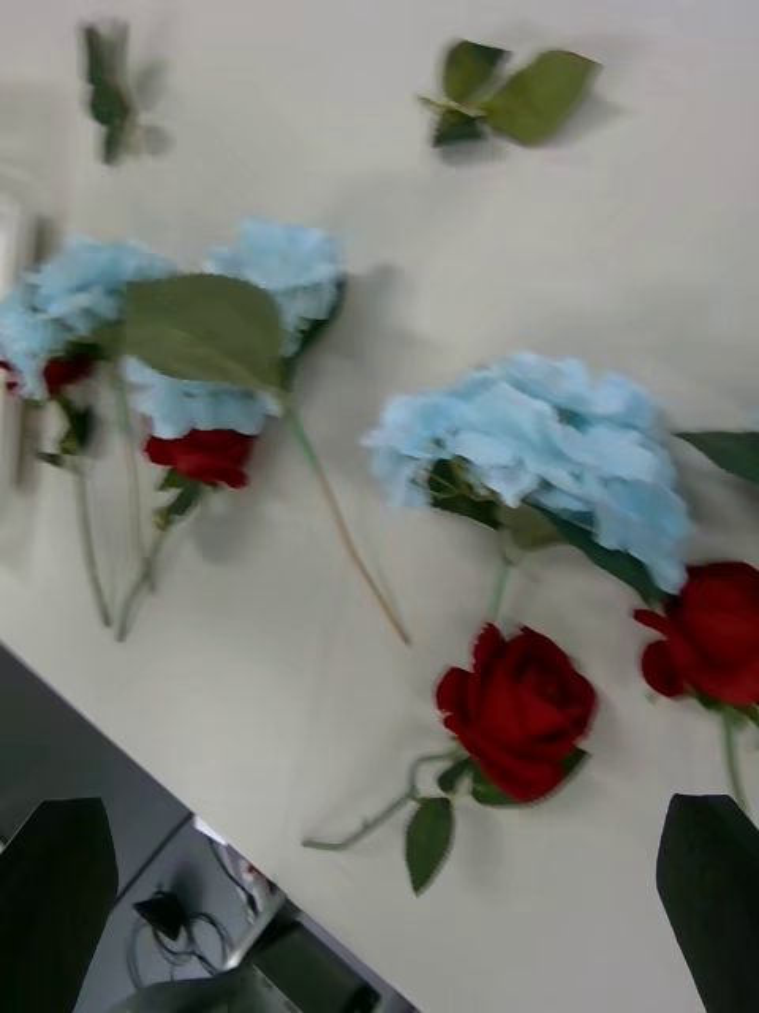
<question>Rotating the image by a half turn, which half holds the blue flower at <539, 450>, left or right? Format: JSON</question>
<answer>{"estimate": "left"}</answer>
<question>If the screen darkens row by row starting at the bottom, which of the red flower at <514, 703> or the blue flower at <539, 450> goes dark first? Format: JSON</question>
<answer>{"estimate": "the red flower"}</answer>
